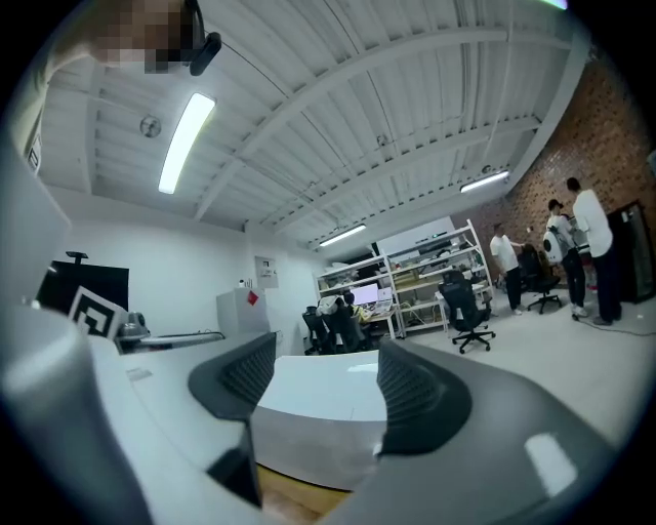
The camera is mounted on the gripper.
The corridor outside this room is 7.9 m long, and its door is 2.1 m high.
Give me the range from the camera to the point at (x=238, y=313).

~5.7 ft

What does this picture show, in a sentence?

It shows a workshop-like office seen through a fisheye lens, with gripper fingers up close and people, chairs and shelves in the background.

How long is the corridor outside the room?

The corridor is 7.9 m long.

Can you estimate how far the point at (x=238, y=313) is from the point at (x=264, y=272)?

~4.2 ft

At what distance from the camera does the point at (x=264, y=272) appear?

~9.7 ft

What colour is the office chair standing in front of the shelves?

Black

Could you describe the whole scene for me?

This is a wide fisheye view of a bright indoor workspace with a white ceiling, long lights and a brick wall on the right. Three people stand near the brick wall, and there are office chairs and cluttered white shelves further back. Two dark, ridged gripper fingers reach in over a white surface in the foreground.

